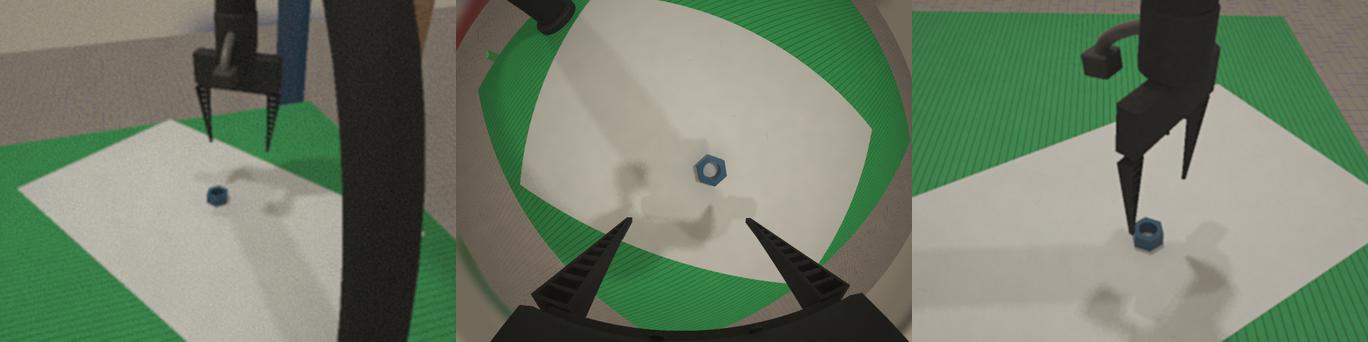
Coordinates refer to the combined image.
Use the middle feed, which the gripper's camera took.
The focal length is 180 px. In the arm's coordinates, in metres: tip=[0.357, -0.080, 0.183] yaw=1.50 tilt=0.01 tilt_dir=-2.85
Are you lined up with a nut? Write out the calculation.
Nut: pixel (718, 174)
Spot straight below the gripper: (686, 189)
Error right in the image ≈ 0.044 m
Error up in the image ≈ 0.025 m
Image right, in the arm's axes = (cos(yaw), sin(yaw)) = (cos(1.50), sin(1.50)) = (0.071, 0.997)
Image up, in the arm's axes = (-sin(yaw), cos(yaw)) = (-0.997, 0.071)
Move = error right · image right + error up · image up = 0.044 · (0.071, 0.997) + 0.025 · (-0.997, 0.071) = (-0.022, 0.046) m
Target = tip + move = (0.357, -0.080) + (-0.022, 0.046) = (0.335, -0.034) m
Length of the move = √((-0.022)² + 0.046²) = 0.051 m
Lined up (within 0.02 m)? 0.051 ≥ 0.02, so no
